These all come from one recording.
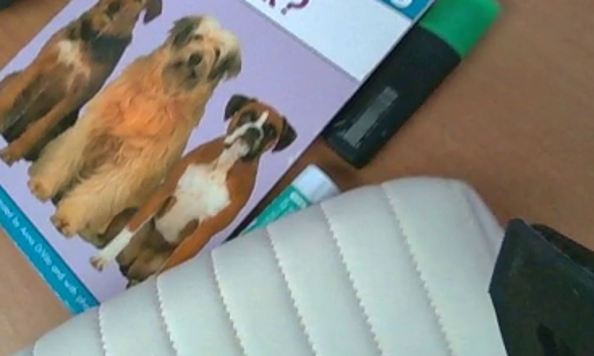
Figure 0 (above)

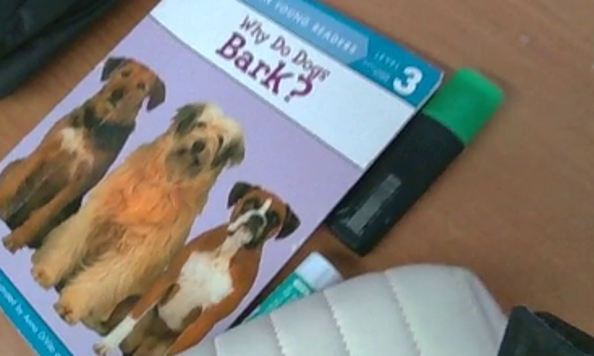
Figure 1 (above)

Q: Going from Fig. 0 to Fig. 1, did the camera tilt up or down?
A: up
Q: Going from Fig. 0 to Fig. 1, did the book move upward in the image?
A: no
